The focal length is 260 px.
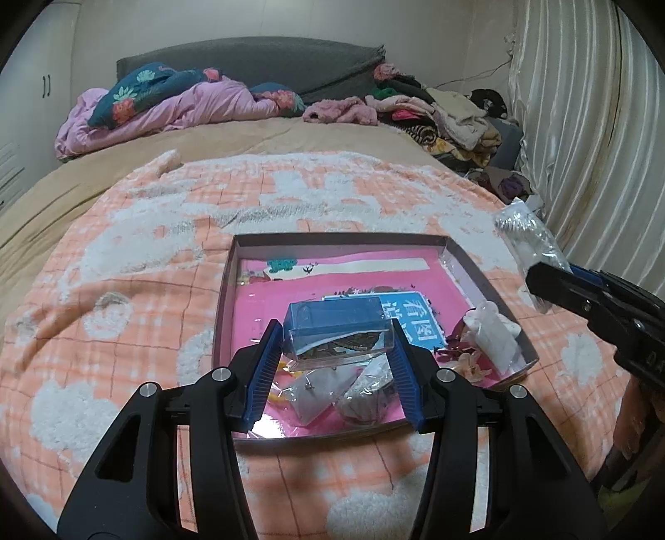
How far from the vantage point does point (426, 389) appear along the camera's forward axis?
71 millimetres

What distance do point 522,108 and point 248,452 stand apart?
2181 millimetres

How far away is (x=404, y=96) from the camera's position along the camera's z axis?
1.34 m

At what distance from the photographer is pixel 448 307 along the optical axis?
11.39 inches

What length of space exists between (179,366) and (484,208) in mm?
689

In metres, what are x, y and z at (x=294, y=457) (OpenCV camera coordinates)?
(-0.028, 0.142, 0.147)

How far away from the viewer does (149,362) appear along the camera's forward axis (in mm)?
180

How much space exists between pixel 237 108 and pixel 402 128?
3.269 feet

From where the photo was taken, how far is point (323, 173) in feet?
1.91

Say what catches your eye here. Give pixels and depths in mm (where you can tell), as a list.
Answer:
- white packet (493, 337): 204 mm
- tray (227, 299): 230 mm
- blanket (125, 266): 261 mm
- blue printed card (416, 322): 261 mm
- clear box (338, 332)

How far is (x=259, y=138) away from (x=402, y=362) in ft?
3.12

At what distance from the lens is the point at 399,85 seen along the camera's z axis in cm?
141.4

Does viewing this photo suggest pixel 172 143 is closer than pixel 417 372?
No

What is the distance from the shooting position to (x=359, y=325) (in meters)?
0.10

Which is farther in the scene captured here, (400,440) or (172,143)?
(172,143)

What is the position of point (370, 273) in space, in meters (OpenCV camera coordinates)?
(0.048, 0.011, 0.318)

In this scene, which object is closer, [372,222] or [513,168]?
[372,222]

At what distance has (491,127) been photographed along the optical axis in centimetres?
139.0
